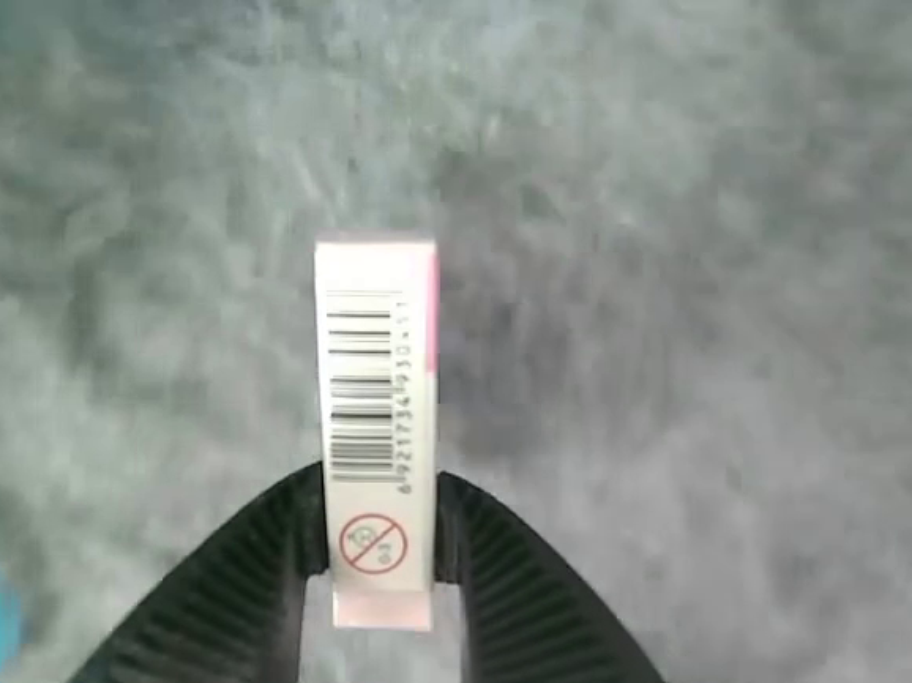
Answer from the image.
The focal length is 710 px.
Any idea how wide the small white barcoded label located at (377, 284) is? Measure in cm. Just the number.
2
